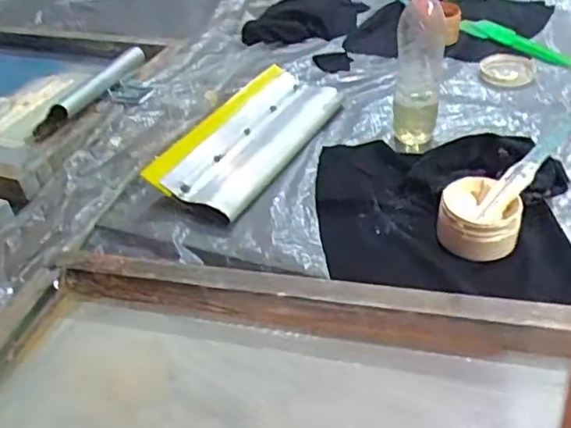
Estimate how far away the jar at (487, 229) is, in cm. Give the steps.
Edge pixels: (436, 220), (522, 220)
Physical size ≈ 9.9 cm
Apparent size = 522 - 436 = 86 px
Focal length ≈ 600 px
Distance = focal length · physical size / apparent size = 600 · 9.9 / 86 = 69.1 cm
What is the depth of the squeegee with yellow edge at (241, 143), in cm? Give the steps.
Edge pixels: (142, 176), (342, 94)
Physical size ≈ 32.3 cm
Apparent size = √((342 - 142)² + (176 - 94)²) = 216 px
Distance = focal length · physical size / apparent size = 600 · 32.3 / 216 = 89.7 cm
